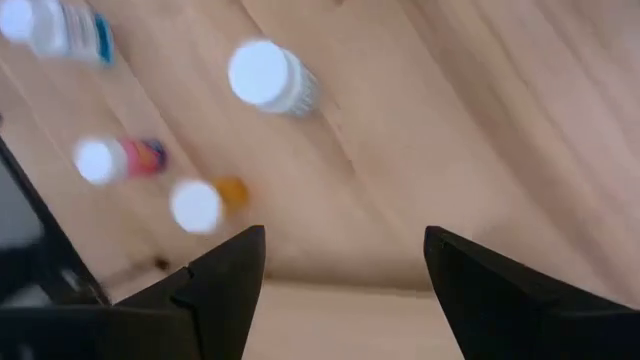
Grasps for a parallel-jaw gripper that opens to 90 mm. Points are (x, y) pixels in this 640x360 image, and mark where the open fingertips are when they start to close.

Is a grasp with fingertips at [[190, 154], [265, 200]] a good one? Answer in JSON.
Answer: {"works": false, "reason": "slips"}

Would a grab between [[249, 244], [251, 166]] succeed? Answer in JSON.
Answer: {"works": false, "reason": "slips"}

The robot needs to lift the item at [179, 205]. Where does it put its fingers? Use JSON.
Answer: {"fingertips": [[208, 163], [220, 239]]}

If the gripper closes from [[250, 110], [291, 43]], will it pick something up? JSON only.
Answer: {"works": true}

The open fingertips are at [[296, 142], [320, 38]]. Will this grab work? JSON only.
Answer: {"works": false, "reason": "slips"}

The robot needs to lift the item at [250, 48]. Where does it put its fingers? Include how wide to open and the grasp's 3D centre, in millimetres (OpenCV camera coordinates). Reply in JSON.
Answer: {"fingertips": [[257, 120], [295, 42]], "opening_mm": 65, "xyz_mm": [-32, -77, 248]}

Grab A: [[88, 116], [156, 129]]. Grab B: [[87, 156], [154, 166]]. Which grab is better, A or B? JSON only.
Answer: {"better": "B", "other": "slips"}

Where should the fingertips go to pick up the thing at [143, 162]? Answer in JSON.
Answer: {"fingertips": [[117, 129], [125, 189]]}

